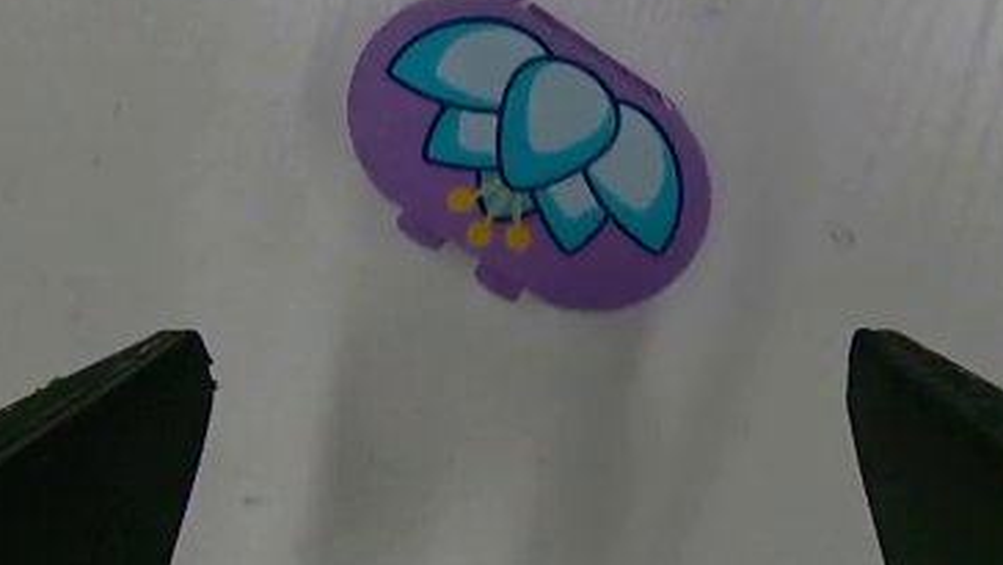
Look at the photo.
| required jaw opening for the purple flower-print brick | 1.6 inches |
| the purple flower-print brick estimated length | 2.6 inches |
